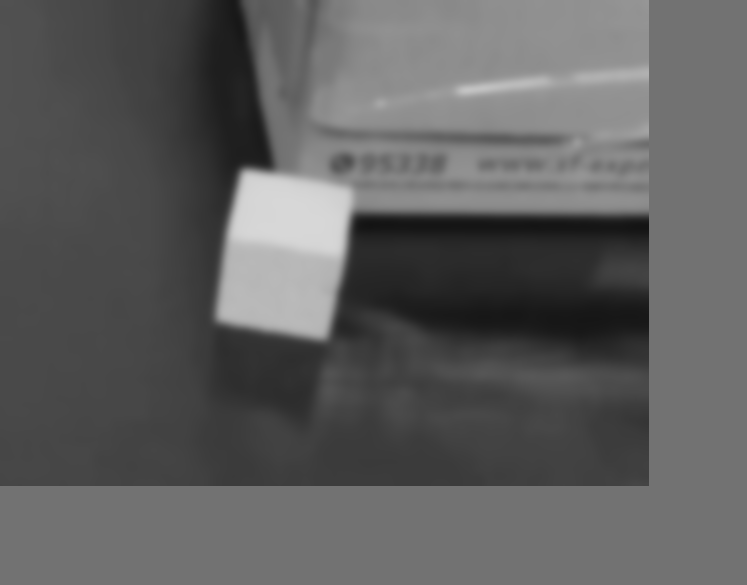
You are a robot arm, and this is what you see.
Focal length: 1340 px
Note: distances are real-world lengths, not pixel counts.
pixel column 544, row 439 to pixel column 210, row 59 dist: 8.7in
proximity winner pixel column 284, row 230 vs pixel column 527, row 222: Pixel column 284, row 230
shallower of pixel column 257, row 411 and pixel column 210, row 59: Pixel column 257, row 411
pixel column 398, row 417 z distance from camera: 16.4in
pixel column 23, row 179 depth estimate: 18.7in
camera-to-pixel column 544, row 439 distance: 16.5in
